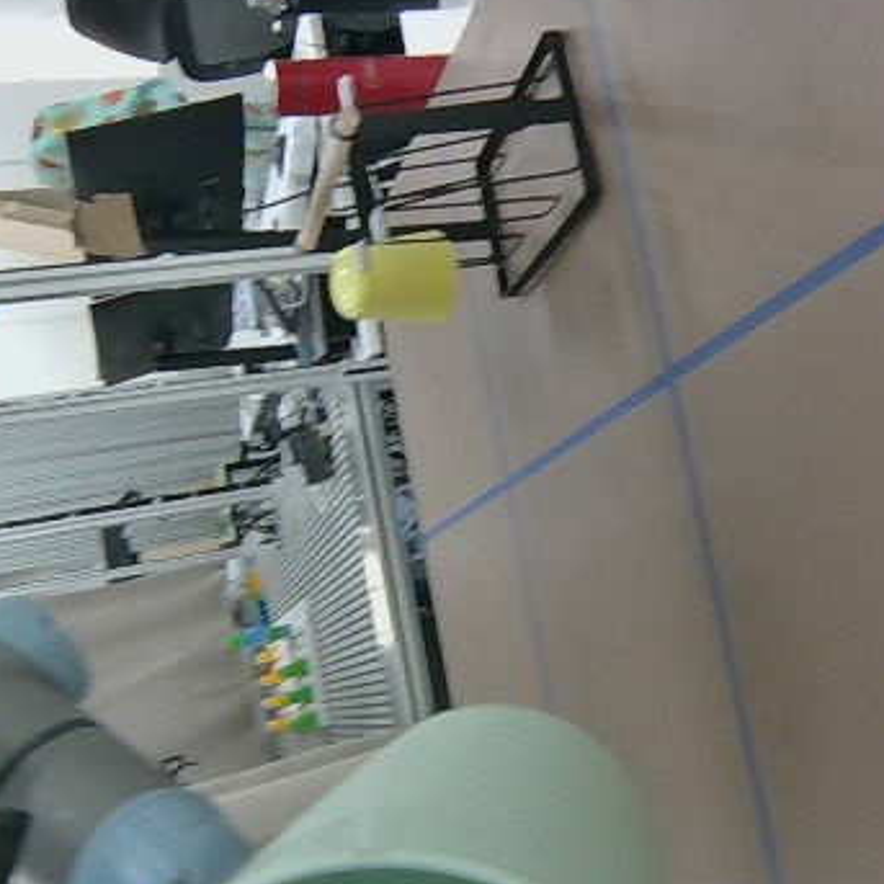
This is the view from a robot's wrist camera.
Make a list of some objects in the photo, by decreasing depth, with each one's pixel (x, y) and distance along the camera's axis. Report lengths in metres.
black wire rack: [509, 171]; 1.023 m
yellow cup: [400, 279]; 0.950 m

